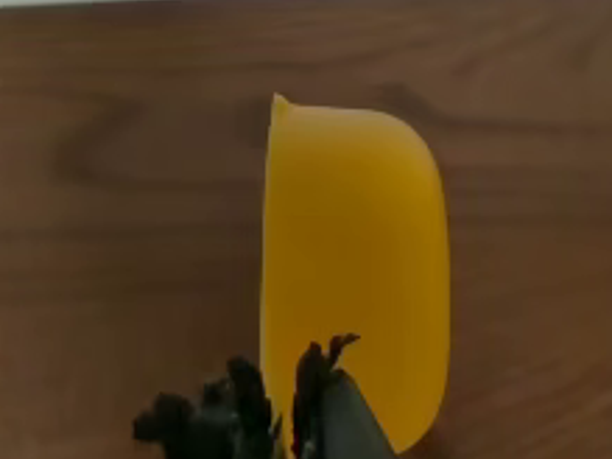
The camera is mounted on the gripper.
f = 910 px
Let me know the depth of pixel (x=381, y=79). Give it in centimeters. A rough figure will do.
48
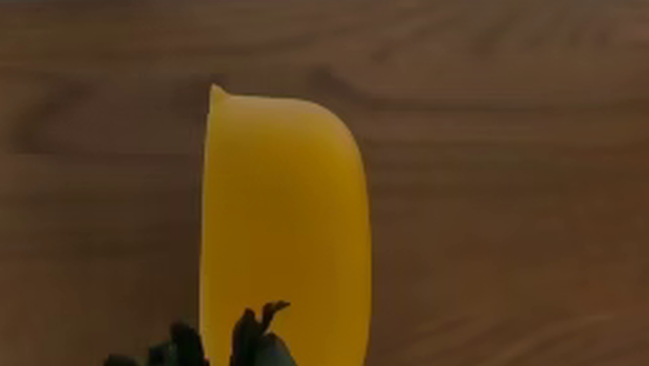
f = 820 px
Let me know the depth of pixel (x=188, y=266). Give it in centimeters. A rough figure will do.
40
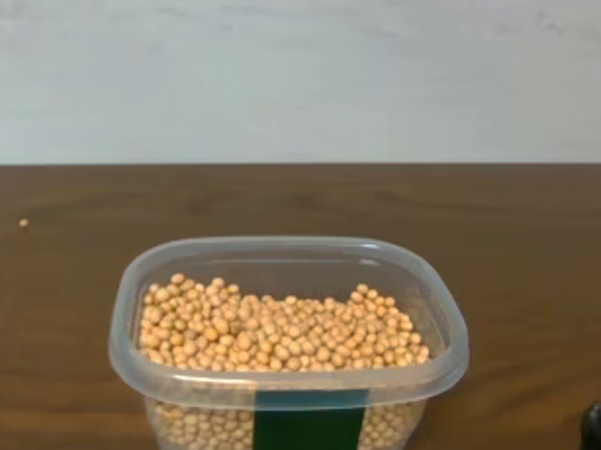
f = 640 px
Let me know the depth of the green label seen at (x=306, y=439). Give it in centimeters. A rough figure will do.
27
